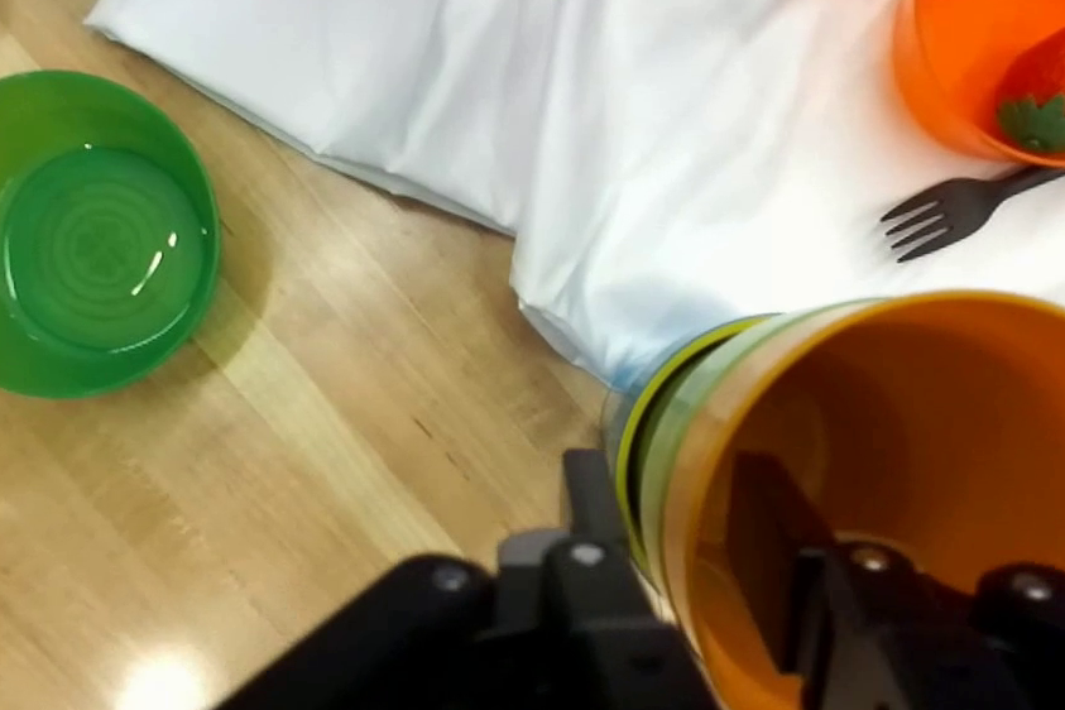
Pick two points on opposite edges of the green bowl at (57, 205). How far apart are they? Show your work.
True size ≈ 12.0 cm
Opposite edges: (56, 71), (56, 397)
Size in the image = 397 - 71 = 326 px
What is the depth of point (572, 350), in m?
0.382
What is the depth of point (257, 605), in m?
0.399
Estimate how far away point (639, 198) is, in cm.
38.6
